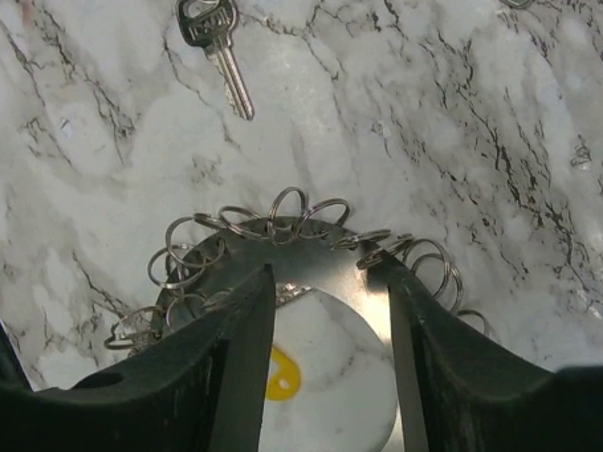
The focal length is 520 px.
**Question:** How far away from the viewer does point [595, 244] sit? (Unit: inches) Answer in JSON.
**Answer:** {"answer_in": 6.6}

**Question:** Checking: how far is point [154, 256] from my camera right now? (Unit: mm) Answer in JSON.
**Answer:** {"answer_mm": 232}

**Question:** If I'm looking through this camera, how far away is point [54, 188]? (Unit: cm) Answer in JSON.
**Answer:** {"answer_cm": 24.5}

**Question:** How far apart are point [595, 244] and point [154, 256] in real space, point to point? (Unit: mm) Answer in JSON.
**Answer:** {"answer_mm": 175}

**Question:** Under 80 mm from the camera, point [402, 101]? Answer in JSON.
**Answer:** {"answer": false}

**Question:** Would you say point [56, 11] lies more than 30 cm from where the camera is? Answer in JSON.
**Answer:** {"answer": false}

